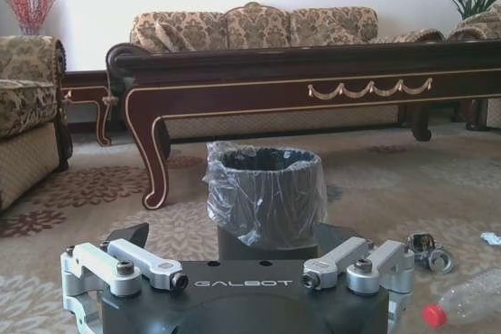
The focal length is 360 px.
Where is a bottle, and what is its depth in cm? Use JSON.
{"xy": [468, 302], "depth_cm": 58.8}
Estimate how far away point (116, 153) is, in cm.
211.6
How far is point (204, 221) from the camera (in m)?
1.076
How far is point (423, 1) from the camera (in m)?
3.248
